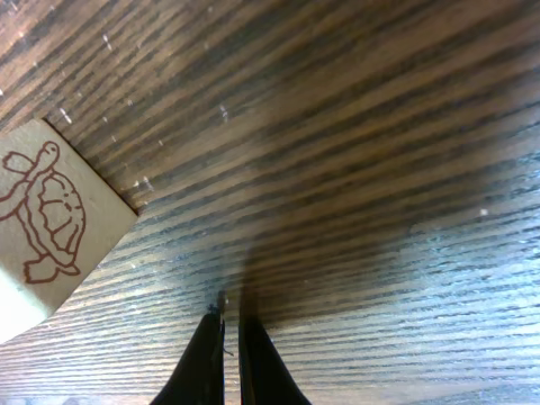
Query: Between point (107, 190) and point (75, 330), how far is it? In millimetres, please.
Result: 76 millimetres
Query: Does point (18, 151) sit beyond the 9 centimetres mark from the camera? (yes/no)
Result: No
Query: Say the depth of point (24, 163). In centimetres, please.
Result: 6.8 centimetres
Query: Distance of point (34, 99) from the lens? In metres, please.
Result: 0.072 metres
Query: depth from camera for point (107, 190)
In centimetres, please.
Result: 8.0 centimetres
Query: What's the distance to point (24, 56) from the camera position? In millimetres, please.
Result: 67 millimetres
